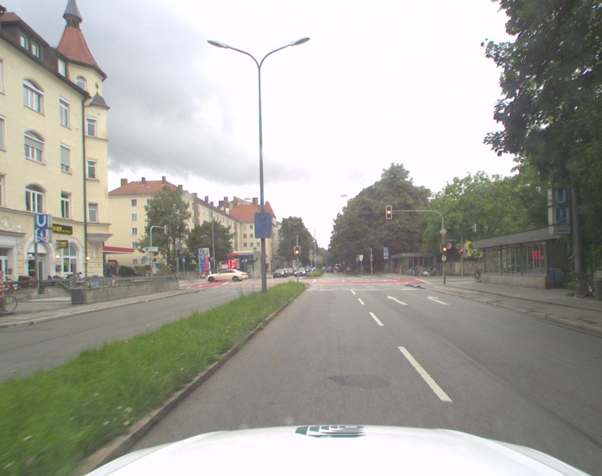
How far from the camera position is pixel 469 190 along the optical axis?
49005 millimetres

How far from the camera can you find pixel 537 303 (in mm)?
14989

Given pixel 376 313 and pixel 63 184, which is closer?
pixel 376 313

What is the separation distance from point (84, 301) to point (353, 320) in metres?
14.2

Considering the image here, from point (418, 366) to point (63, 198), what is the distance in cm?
3398

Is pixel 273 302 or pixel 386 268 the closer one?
pixel 273 302

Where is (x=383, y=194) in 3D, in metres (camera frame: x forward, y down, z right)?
(73.49, -7.45, 14.76)

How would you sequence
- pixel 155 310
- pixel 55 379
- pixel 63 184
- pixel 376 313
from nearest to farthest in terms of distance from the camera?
pixel 55 379 < pixel 376 313 < pixel 155 310 < pixel 63 184

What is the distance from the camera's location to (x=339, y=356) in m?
6.86

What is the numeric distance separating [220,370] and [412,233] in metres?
67.8

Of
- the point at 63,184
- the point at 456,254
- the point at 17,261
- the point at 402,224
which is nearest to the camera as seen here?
the point at 17,261

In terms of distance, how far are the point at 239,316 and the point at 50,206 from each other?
87.5ft

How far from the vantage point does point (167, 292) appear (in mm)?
28851

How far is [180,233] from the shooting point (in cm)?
6886

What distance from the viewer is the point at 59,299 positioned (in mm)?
23082

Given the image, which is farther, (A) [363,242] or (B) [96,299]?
(A) [363,242]

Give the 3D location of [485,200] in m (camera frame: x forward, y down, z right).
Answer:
(48.14, -4.24, 21.73)

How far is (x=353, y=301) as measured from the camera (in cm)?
1778

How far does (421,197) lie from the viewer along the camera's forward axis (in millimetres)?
77050

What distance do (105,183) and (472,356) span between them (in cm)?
3555

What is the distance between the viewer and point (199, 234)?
76.8 meters

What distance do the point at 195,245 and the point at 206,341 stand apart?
241 ft

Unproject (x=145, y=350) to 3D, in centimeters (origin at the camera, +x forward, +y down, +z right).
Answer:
(558, 148, -205)
